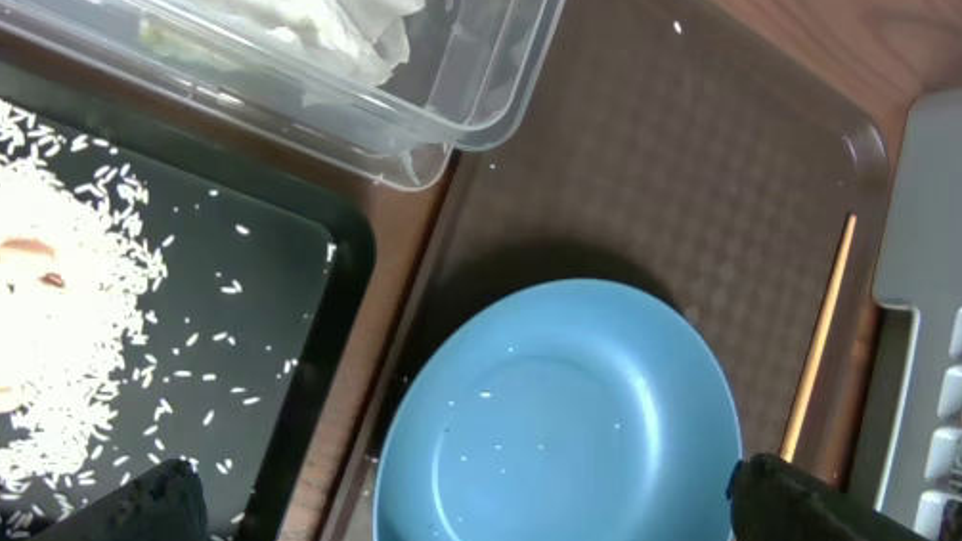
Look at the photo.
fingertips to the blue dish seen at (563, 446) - 25.7 cm
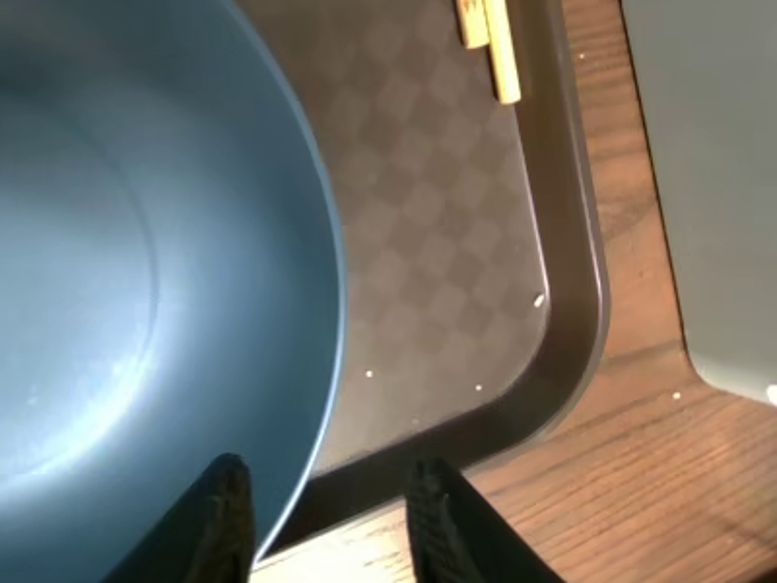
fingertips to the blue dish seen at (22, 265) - 11.5 cm
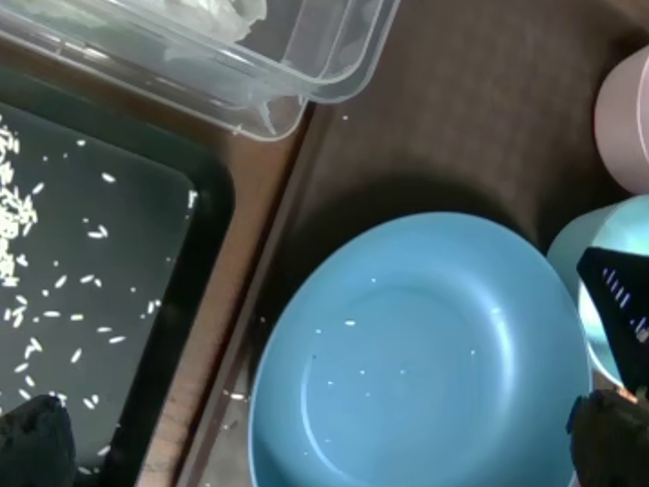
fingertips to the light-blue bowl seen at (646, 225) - 34.4 cm
